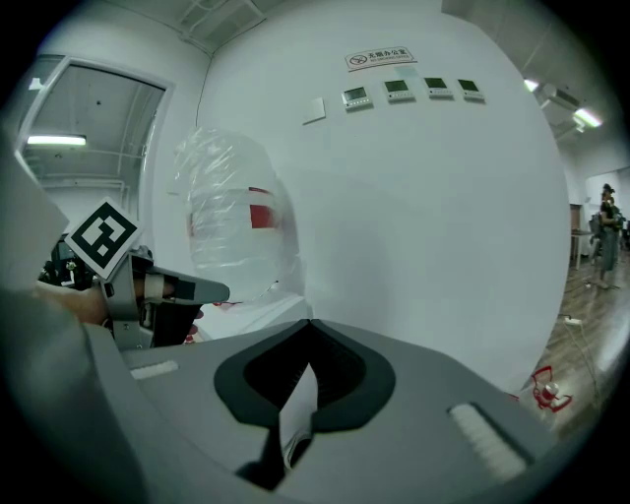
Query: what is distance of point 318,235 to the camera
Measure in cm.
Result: Close to 42.1 centimetres.
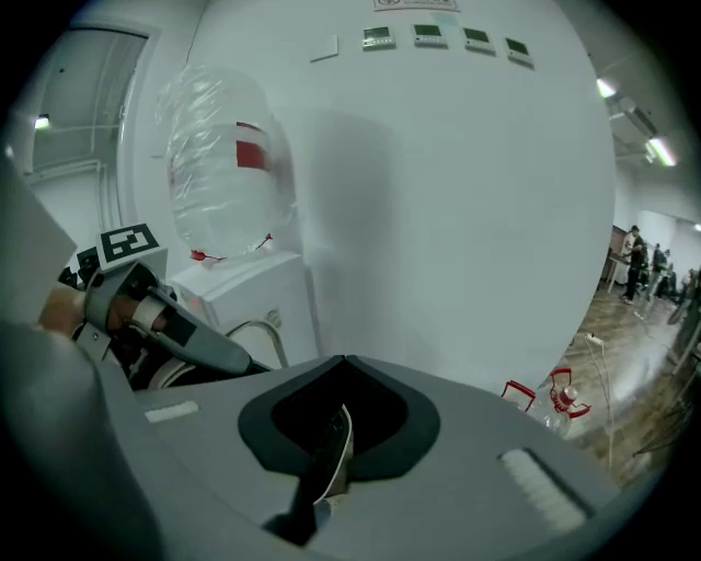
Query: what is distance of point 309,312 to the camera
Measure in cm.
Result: Close to 49.7 centimetres.
